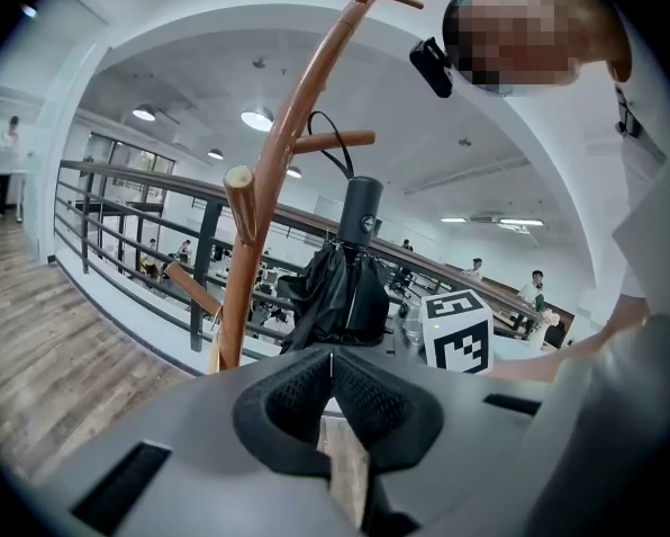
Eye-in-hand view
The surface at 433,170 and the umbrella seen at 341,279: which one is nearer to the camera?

The umbrella seen at 341,279

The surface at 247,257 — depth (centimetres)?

About 15.8 centimetres

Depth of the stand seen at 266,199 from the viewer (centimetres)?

About 15.1 centimetres

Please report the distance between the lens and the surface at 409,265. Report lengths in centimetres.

About 77.1 centimetres

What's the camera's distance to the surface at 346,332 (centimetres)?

About 16.0 centimetres

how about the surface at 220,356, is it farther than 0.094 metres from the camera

Yes

